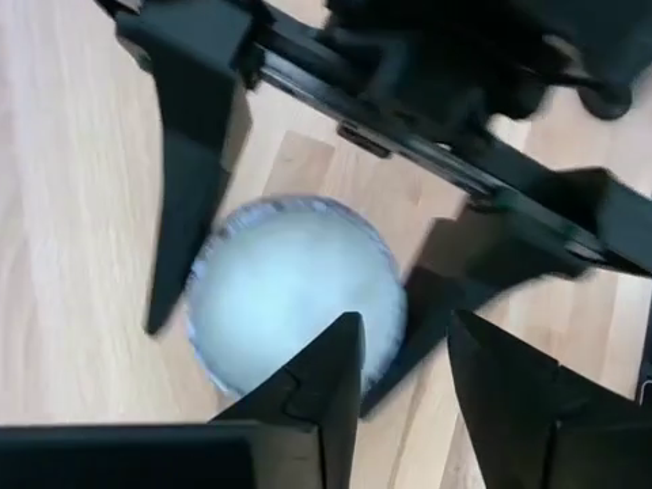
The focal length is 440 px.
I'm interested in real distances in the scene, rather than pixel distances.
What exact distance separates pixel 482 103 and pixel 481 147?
2.1cm

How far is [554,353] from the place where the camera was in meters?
0.42

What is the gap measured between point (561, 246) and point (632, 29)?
0.202ft

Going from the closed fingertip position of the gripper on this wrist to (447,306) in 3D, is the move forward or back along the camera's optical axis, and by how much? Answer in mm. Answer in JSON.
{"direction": "forward", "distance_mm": 20}

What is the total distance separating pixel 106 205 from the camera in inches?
9.53

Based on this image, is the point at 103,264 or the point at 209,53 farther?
the point at 103,264

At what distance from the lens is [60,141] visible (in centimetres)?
24.4

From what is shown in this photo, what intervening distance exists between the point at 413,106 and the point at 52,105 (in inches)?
8.81

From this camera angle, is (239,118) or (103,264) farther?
(103,264)

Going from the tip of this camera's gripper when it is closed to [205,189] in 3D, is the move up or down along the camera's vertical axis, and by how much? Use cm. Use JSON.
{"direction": "up", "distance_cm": 3.4}

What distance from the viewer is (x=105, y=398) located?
0.23 metres

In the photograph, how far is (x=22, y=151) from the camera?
9.49 inches

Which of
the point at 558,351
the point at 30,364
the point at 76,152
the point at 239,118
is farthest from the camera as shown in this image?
the point at 558,351

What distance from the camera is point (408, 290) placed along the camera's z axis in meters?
0.15

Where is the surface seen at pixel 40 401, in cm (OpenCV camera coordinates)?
(-13.7, 7.6, 22.1)

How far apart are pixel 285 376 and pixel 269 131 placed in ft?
1.22

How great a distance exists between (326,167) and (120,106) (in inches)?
7.92

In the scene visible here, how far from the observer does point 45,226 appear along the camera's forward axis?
23.6 centimetres

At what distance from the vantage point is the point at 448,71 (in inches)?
4.04

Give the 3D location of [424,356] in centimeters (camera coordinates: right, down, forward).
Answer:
(3.0, 3.4, 13.2)

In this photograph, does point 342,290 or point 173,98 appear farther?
point 342,290

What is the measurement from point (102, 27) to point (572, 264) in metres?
0.27

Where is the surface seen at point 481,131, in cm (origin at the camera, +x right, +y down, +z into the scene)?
(4.4, -3.2, 12.1)

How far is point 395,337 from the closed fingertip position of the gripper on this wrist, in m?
0.03

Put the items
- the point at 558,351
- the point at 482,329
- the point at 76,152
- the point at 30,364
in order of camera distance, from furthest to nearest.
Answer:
the point at 558,351 > the point at 76,152 > the point at 30,364 > the point at 482,329

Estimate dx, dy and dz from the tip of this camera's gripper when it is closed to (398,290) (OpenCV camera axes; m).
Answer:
(0.005, -0.006, 0.031)

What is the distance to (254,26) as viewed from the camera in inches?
4.30
